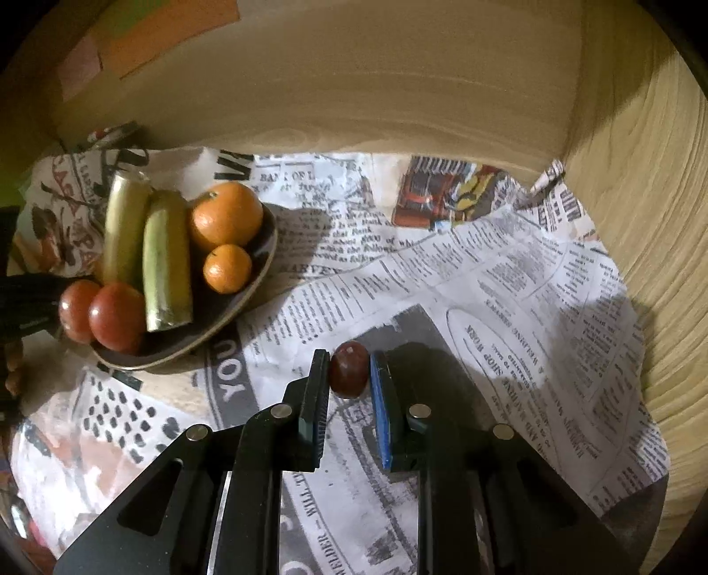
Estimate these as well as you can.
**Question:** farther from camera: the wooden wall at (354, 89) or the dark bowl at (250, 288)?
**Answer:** wooden wall

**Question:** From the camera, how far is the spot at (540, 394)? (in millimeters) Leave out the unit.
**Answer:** 124

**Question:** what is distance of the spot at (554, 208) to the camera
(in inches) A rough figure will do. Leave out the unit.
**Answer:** 8

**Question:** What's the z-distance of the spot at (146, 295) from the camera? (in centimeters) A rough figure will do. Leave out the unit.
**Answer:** 14

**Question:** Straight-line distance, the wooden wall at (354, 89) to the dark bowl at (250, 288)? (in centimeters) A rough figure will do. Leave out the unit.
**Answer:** 20

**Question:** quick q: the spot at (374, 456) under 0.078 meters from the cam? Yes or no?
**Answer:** no

